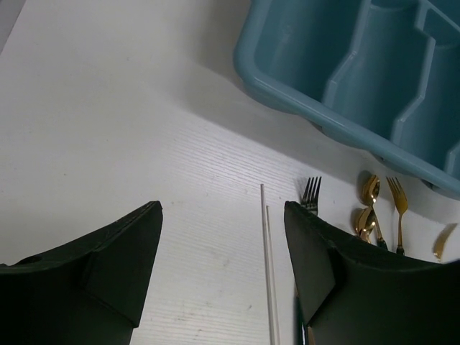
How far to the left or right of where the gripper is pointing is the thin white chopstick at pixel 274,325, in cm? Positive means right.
+5.9
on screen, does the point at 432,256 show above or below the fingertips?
below
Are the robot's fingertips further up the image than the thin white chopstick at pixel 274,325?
yes
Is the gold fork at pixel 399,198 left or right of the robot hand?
right
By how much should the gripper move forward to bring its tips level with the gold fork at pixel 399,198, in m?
0.171
